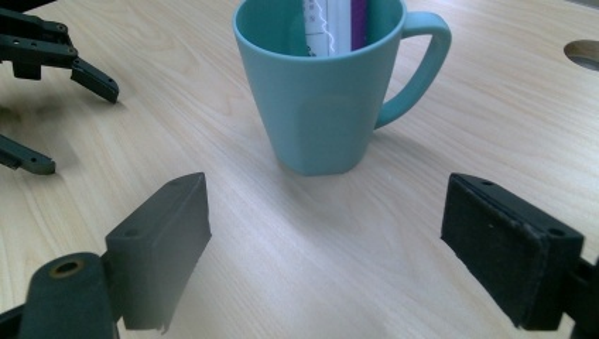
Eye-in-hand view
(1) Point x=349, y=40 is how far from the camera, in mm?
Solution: It's 174mm away.
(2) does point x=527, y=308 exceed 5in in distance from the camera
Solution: No.
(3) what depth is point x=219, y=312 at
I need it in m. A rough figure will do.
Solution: Its depth is about 0.17m.
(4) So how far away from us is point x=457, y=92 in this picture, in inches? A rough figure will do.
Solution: The depth is 10in.
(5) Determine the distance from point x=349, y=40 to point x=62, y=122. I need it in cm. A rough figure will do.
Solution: About 26cm apart.
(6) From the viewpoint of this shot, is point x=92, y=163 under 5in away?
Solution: No.
